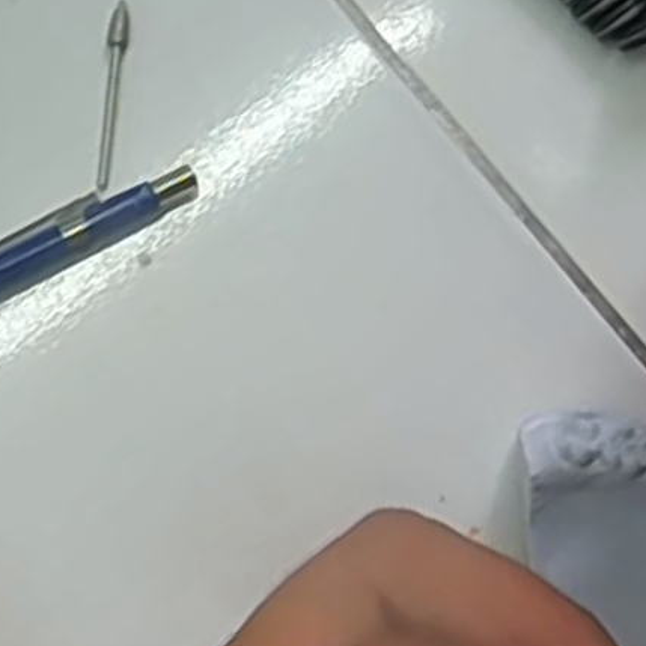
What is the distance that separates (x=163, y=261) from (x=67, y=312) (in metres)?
0.03

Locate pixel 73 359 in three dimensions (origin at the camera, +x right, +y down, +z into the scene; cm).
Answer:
(-5.6, 0.8, 25.3)

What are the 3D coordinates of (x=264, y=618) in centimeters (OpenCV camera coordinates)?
(-1.0, 4.7, 18.8)

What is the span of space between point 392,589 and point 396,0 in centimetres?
15.2

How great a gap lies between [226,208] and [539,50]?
8.5 cm

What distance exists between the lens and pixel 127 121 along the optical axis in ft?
0.86

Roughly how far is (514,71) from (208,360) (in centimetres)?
10.1

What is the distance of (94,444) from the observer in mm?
250

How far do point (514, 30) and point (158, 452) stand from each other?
5.15 inches

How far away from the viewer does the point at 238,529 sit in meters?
0.25

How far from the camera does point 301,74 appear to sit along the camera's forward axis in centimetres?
26.8

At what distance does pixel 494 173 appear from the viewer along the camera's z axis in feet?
0.89

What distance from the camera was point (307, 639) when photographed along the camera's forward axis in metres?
0.18

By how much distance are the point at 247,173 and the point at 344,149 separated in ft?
0.08

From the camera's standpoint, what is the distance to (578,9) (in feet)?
0.89

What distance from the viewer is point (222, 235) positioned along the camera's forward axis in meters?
0.26

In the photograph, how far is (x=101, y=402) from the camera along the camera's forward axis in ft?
0.82

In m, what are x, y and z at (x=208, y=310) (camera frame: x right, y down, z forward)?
(-0.026, -0.003, 0.257)
